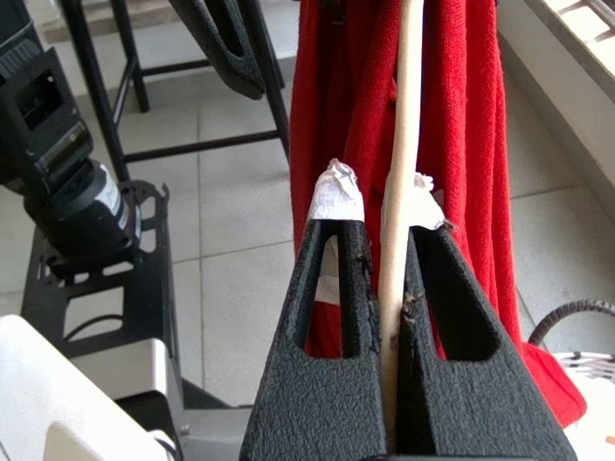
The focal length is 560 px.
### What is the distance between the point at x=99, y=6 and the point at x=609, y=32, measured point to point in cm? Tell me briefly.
Estimated: 122.8 cm.

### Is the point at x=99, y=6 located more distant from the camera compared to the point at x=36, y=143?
Yes.

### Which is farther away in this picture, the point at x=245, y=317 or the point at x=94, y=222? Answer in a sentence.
The point at x=245, y=317 sits farther back.

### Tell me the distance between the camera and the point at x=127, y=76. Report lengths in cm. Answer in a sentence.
It's about 141.5 cm away.

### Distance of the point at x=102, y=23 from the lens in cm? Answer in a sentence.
I'd estimate 146.3 cm.

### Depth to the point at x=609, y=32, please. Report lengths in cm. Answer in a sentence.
The point at x=609, y=32 sits about 110.7 cm away.

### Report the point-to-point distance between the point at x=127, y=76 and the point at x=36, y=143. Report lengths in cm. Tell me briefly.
roughly 102.3 cm

